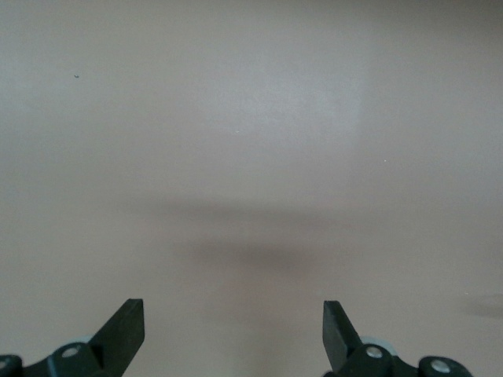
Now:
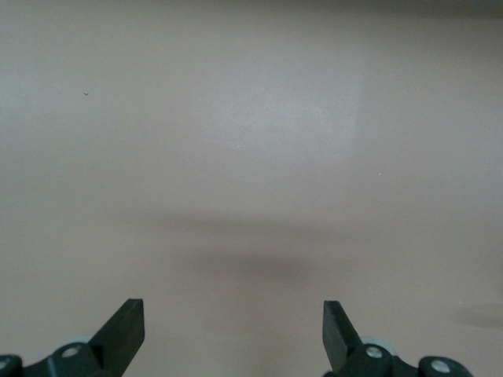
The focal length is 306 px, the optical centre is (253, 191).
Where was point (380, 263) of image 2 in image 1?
[383, 253]
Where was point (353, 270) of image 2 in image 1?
[356, 260]
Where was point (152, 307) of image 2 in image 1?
[151, 298]
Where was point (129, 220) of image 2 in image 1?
[124, 209]
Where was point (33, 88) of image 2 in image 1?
[20, 70]
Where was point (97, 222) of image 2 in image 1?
[92, 211]
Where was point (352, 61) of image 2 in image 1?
[357, 41]
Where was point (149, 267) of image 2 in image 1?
[146, 257]
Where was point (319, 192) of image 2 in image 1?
[321, 180]
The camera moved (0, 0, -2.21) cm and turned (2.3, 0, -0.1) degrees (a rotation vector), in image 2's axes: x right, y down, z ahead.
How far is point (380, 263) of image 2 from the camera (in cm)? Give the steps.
In image 1: (383, 253)
Lens distortion: small
Without the rotation = (383, 253) rotated by (-2.3, 0, 0.1) degrees = (384, 266)
Disparity in x = 384 - 380 = 4 px, too small to triangulate
Depth by eye ~ 60.2 cm
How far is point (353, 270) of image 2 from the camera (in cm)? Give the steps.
In image 1: (356, 260)
Lens distortion: small
Without the rotation = (356, 260) rotated by (-2.3, 0, 0.1) degrees = (357, 273)
Disparity in x = 357 - 353 = 4 px, too small to triangulate
Depth by eye ~ 60.6 cm
